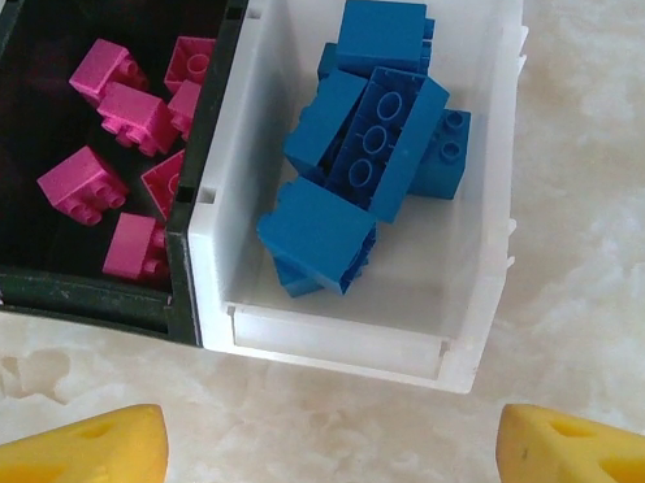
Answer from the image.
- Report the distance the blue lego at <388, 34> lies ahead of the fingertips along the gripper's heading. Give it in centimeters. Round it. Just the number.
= 18
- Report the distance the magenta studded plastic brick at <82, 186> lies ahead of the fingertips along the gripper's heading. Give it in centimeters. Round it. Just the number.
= 18
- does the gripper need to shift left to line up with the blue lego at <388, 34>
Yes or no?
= No
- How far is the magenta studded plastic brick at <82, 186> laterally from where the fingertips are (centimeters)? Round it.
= left by 13
